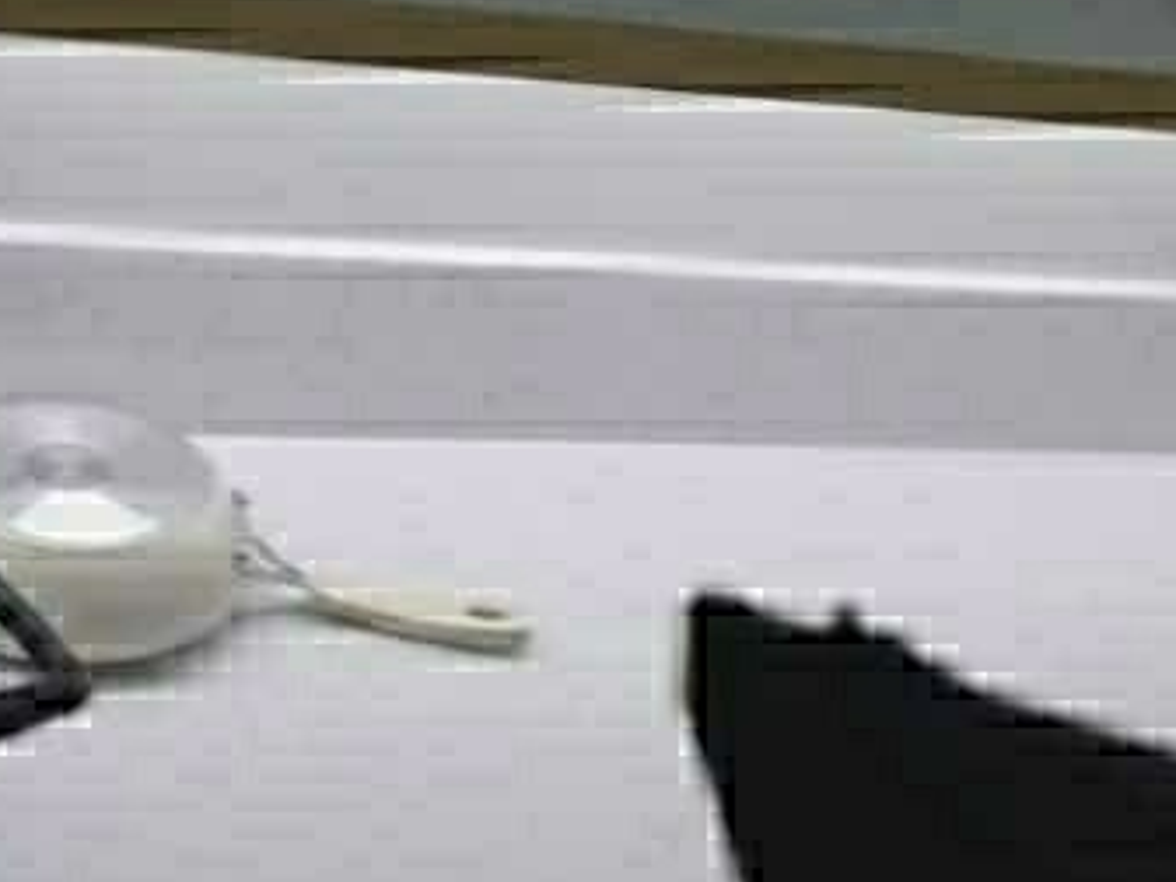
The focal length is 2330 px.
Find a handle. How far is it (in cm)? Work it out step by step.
Pixel: (432, 617)
Edges: (312, 594), (529, 634)
Size in pixels = √((529 - 312)² + (634 - 594)²) = 221 px
Real size ≈ 7.9 cm
Distance = focal length × real size / size in pixels = 2330 × 7.9 / 221 = 83.3 cm
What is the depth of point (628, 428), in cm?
97.7
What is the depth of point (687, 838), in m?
0.755
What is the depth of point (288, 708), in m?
0.767
